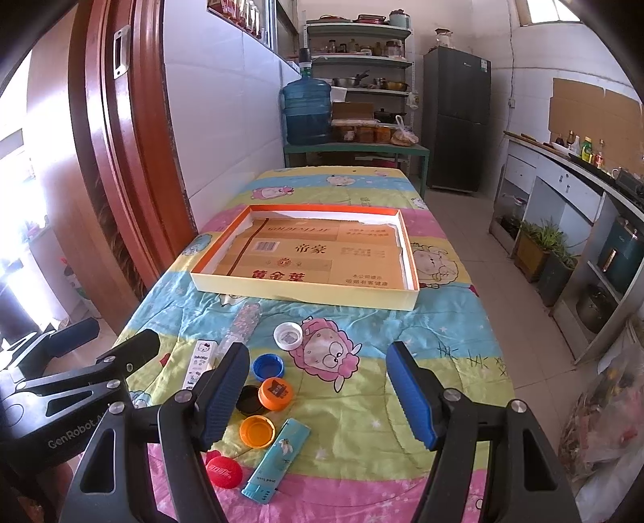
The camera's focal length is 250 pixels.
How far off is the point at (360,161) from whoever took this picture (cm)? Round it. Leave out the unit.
189
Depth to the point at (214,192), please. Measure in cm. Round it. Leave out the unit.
53
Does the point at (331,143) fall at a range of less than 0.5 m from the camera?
No.
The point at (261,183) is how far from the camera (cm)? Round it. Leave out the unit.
71
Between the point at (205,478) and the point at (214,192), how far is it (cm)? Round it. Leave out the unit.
60
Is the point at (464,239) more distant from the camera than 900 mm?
Yes.
